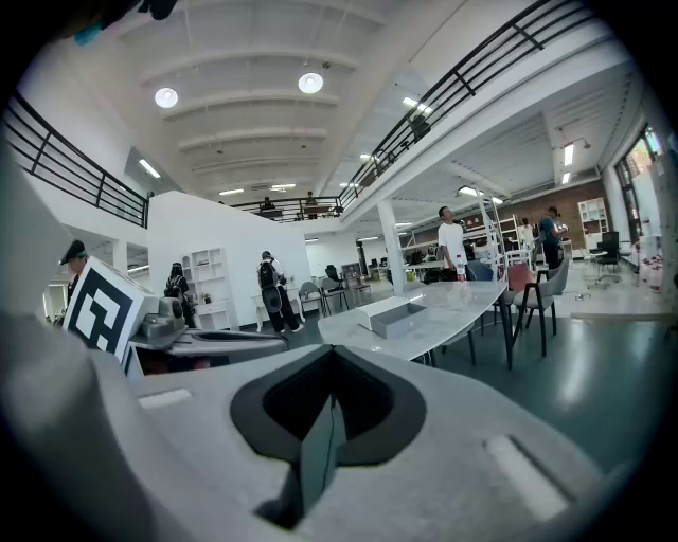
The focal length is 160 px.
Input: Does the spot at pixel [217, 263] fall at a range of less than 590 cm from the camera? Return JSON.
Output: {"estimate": true}
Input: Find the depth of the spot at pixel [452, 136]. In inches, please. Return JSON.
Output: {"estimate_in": 62.1}
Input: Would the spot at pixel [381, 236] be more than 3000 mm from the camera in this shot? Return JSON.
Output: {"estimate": true}
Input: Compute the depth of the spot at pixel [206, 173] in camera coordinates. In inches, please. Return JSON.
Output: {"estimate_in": 184.7}
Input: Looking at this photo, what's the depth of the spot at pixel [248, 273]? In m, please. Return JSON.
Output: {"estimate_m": 3.298}
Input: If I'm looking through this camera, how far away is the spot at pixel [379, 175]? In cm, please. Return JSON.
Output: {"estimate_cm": 366.7}
